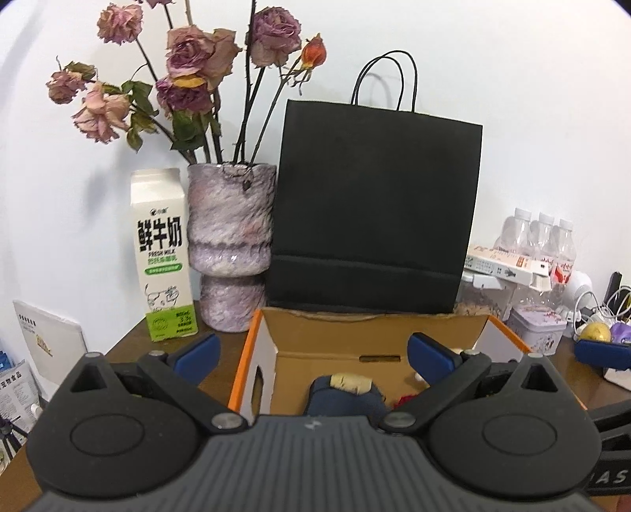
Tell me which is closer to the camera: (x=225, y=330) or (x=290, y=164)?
(x=290, y=164)

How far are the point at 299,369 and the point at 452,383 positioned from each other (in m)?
0.30

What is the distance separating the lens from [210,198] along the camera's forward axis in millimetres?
344

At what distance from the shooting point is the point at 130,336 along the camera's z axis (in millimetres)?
368

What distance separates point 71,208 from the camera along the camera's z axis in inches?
19.62

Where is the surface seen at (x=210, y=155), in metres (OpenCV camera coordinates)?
(-0.137, -0.143, 0.356)

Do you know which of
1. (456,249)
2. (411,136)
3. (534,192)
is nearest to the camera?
(411,136)

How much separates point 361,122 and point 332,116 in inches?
1.41

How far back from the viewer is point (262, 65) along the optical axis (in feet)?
0.83

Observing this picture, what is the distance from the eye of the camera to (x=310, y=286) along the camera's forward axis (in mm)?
386

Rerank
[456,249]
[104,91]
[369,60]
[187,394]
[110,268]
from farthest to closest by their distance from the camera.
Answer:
[110,268]
[369,60]
[456,249]
[104,91]
[187,394]

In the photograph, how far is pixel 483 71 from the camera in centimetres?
37.0

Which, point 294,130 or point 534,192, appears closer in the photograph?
point 294,130

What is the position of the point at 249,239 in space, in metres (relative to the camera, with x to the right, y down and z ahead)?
(-0.083, -0.030, 0.372)

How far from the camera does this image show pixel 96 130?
0.749 ft

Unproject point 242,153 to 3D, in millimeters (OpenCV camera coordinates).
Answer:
(-87, -134, 335)

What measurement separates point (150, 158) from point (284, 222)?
316mm

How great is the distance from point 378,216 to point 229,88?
1.068ft

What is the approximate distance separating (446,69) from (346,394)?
1.645 ft

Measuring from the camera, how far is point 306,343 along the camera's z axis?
0.37 m

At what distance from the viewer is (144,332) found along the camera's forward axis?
385mm

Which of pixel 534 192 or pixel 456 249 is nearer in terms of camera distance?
pixel 456 249

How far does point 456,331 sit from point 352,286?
6.53 inches
